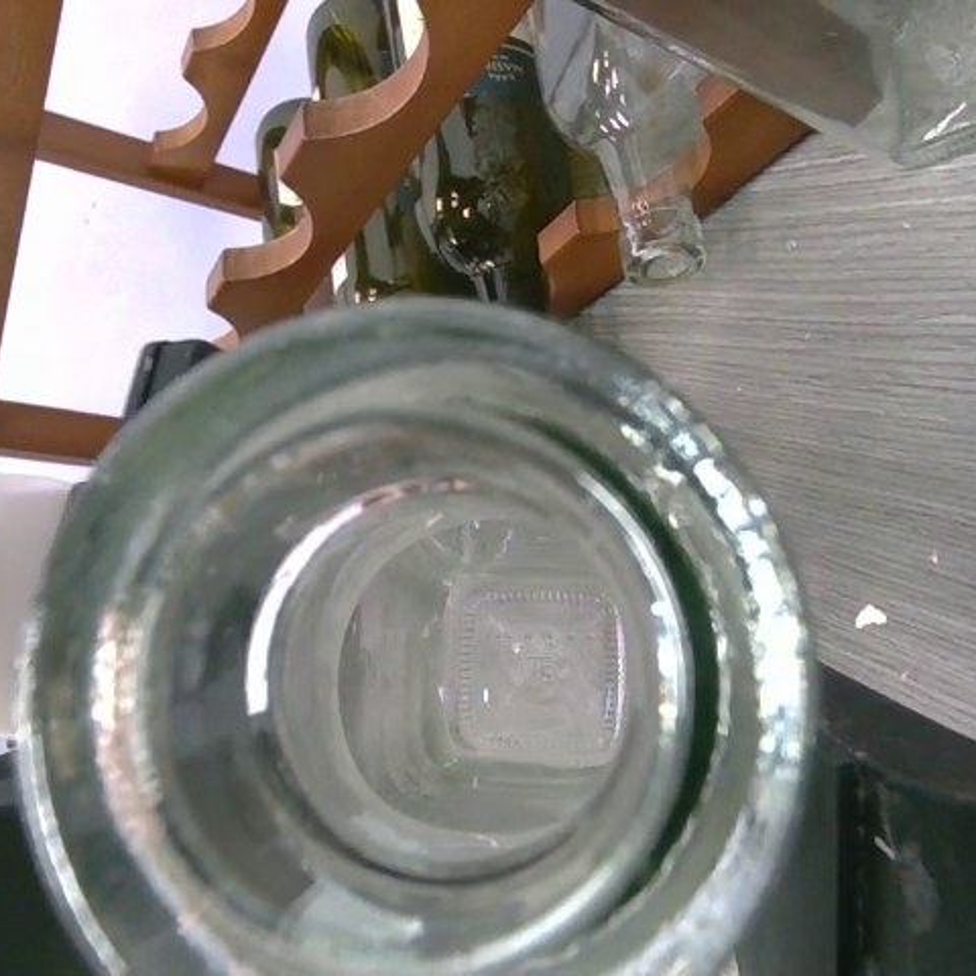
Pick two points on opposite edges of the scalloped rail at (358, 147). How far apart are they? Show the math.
True size ≈ 3.8 cm
Edge pixels: (304, 106), (399, 179)
Size in the image = √((399 - 304)² + (179 - 106)²) = 120 px
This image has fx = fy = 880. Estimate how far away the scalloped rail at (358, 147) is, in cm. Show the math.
Distance = focal length × true size / size in the image = 880 × 3.8 / 120 = 27.9 cm
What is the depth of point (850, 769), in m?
0.074
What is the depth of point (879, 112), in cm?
27.3
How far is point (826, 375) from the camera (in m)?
0.286
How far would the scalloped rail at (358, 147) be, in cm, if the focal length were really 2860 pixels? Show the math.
Distance = focal length × true size / size in the image = 2860 × 3.8 / 120 = 90.6 cm
